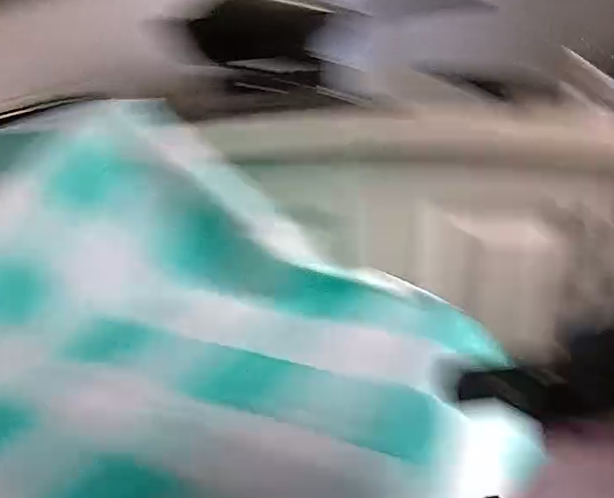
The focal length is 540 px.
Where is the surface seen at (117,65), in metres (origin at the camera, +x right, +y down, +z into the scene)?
(-0.405, -0.429, 1.112)

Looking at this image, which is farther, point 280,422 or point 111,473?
point 280,422

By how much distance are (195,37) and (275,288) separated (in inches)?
21.71

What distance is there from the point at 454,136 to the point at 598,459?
1.170ft

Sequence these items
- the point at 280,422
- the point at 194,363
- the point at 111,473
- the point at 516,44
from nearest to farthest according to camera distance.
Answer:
the point at 111,473
the point at 280,422
the point at 194,363
the point at 516,44

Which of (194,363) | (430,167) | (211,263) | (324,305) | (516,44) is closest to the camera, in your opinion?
(194,363)

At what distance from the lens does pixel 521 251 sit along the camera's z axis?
1.986ft

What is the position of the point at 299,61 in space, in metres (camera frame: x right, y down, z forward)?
(-0.005, -0.280, 0.770)

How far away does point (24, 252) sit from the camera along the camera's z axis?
37.3cm

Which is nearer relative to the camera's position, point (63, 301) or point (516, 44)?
point (63, 301)

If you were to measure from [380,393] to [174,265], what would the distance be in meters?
0.199

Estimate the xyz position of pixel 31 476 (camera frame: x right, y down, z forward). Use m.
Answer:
(-0.120, 0.096, 0.197)

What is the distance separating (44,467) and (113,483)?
1.50 inches

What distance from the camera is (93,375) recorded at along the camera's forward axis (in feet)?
0.916

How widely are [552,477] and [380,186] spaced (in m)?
0.347

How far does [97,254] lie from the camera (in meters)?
0.382

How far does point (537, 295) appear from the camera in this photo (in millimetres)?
619

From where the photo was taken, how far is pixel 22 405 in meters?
0.251

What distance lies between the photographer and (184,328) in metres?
0.325

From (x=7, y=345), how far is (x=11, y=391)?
2.74 inches

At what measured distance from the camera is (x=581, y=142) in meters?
0.559

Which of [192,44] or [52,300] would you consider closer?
[52,300]

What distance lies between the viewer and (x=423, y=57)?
107.9cm
